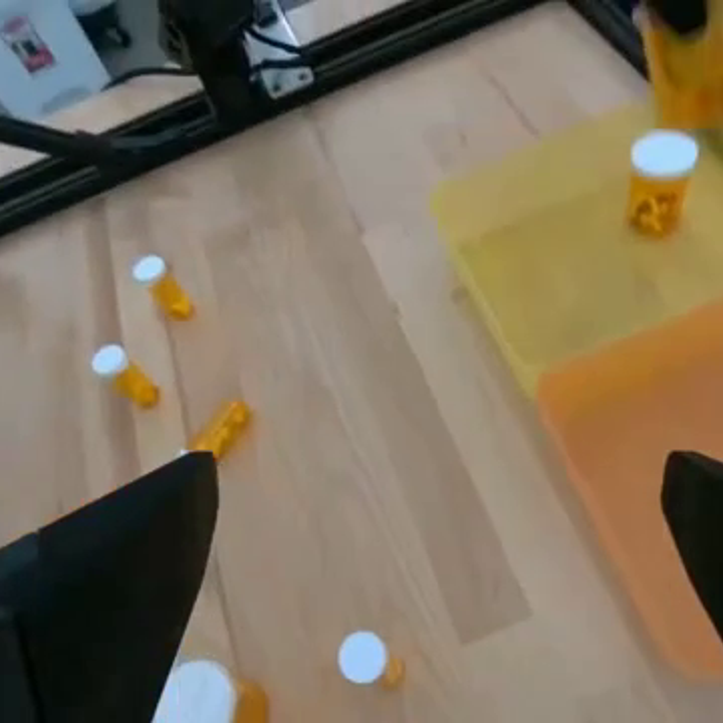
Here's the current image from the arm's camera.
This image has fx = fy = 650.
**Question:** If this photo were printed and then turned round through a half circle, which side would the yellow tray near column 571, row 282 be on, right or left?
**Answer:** left

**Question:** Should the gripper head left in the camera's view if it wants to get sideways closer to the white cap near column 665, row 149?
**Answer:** no

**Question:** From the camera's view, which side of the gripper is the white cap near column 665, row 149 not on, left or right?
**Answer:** left

